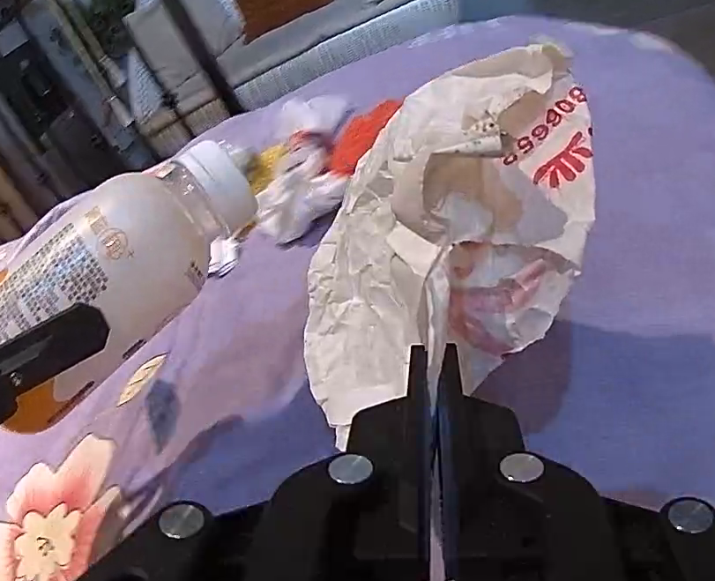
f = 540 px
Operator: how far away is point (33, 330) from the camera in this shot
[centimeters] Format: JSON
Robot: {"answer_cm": 15.6}
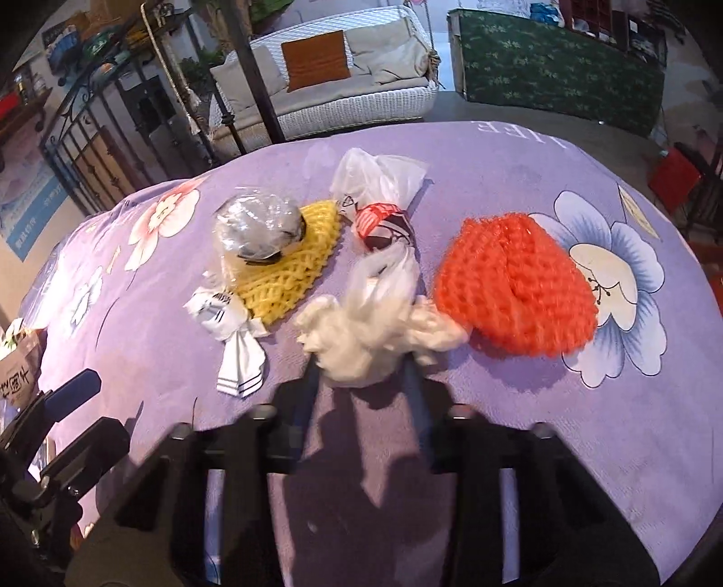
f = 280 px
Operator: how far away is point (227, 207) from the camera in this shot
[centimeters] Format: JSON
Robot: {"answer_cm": 14.9}
